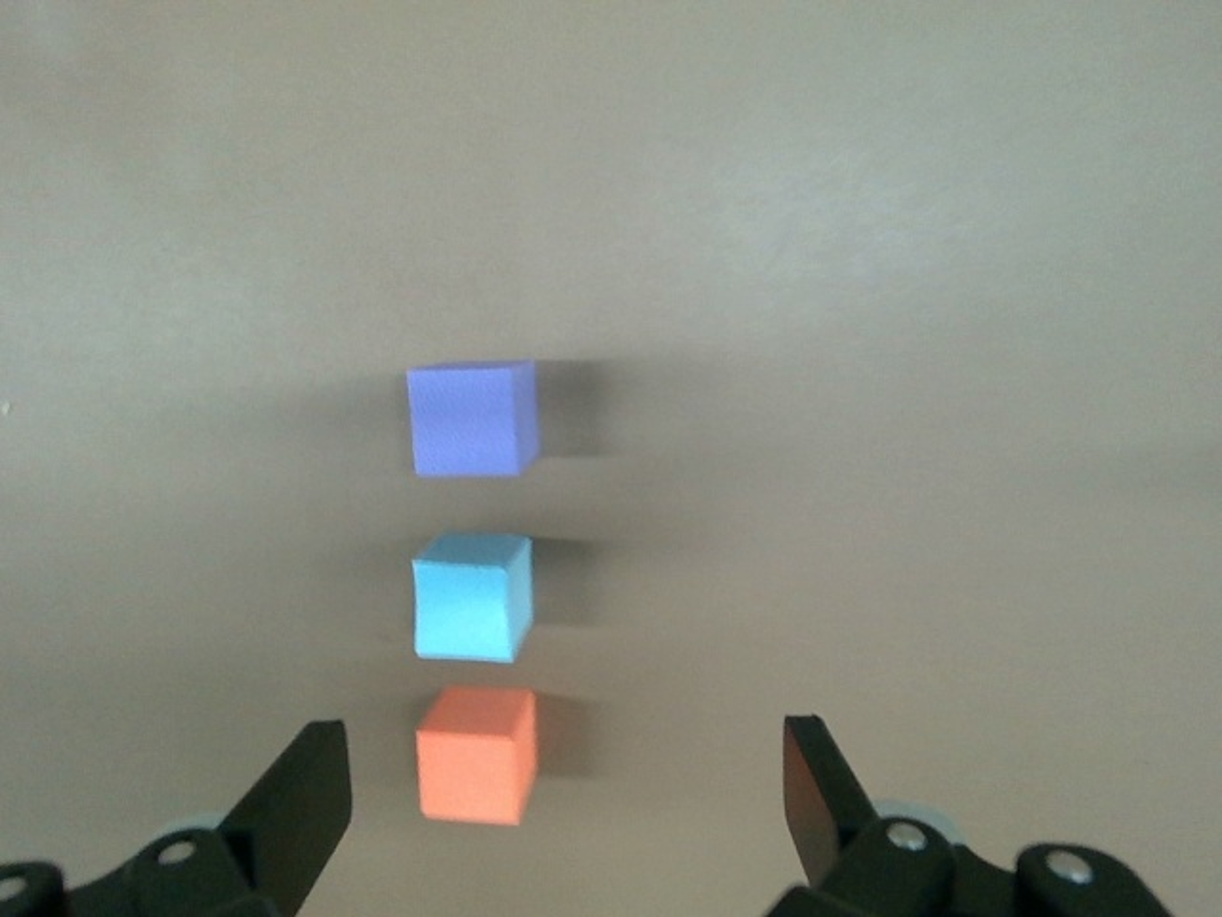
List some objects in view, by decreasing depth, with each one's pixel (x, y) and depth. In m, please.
- orange cube: [478, 747]; 0.459 m
- light blue cube: [474, 591]; 0.430 m
- purple-blue cube: [466, 419]; 0.409 m

